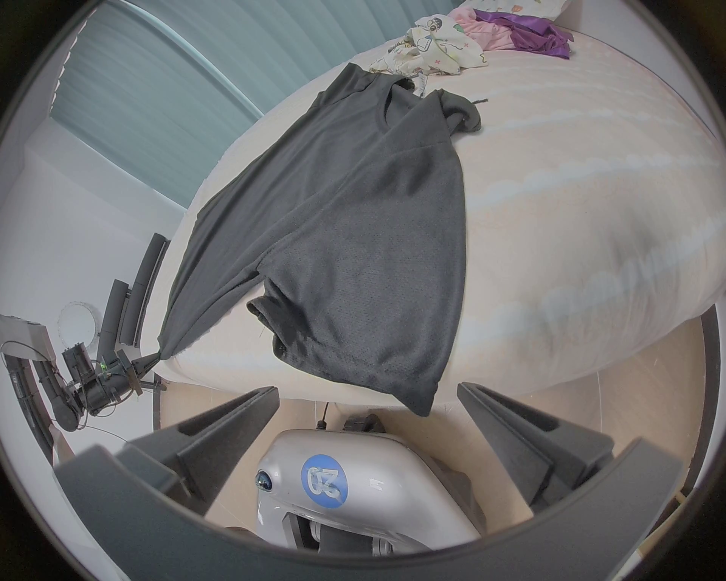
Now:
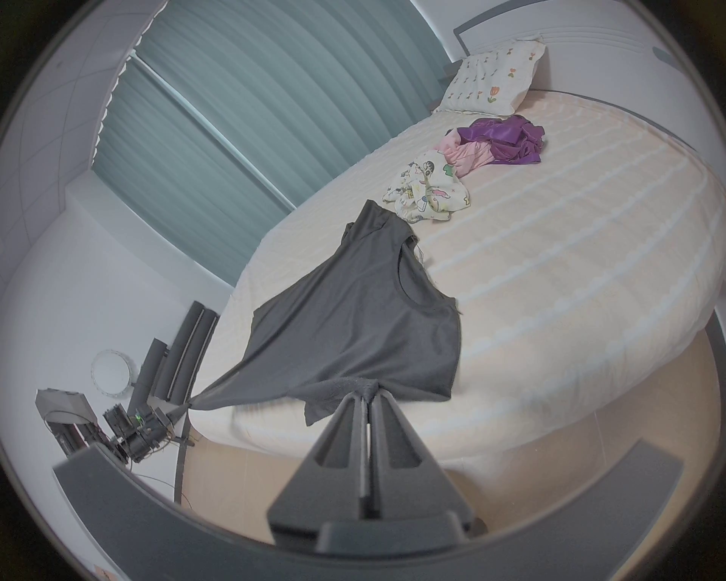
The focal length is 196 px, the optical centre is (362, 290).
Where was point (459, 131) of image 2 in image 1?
[476, 10]
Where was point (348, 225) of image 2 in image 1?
[321, 93]
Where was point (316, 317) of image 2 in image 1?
[260, 190]
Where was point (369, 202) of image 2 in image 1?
[351, 66]
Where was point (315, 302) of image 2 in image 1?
[264, 176]
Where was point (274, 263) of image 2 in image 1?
[231, 165]
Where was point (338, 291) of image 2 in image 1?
[294, 153]
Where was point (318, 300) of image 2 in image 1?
[268, 172]
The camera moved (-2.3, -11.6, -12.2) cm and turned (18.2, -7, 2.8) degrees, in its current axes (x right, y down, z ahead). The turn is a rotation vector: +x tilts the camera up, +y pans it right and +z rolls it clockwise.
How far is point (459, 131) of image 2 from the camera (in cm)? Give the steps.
Same point in image 1: (476, 10)
Lens distortion: too large to triangulate
Depth: about 38.3 cm
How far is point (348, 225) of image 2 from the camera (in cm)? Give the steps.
Same point in image 1: (321, 93)
Lens distortion: too large to triangulate
Depth: about 55.7 cm
